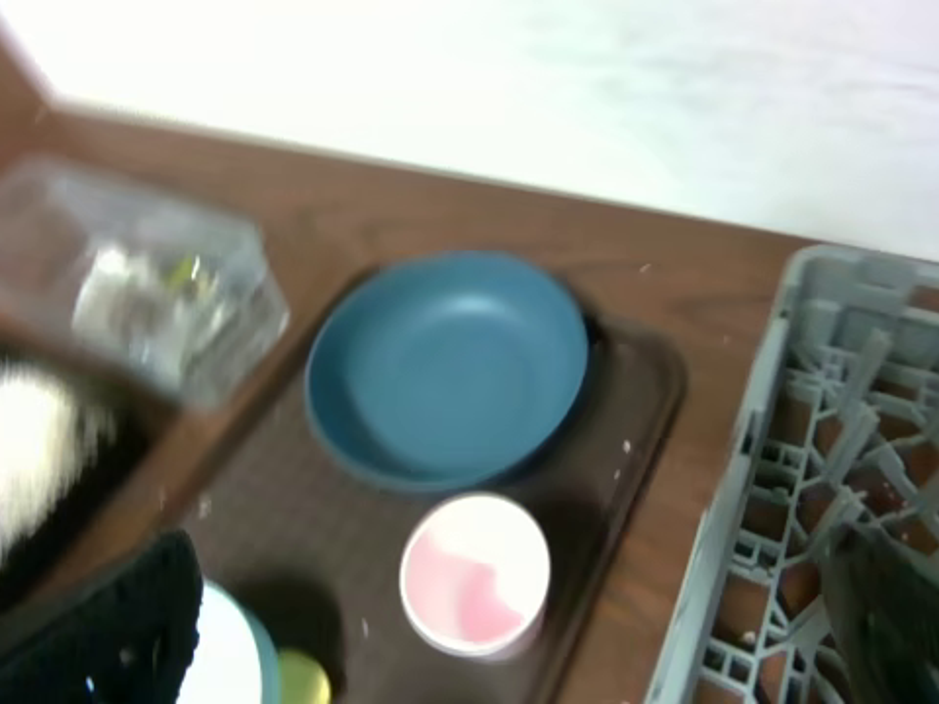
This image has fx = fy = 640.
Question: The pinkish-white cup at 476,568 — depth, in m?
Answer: 0.381 m, roughly.

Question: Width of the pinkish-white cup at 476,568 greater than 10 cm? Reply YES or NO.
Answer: NO

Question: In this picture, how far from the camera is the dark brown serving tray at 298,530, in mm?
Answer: Close to 437 mm.

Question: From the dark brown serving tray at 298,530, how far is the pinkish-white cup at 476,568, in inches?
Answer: About 5.4 in apart.

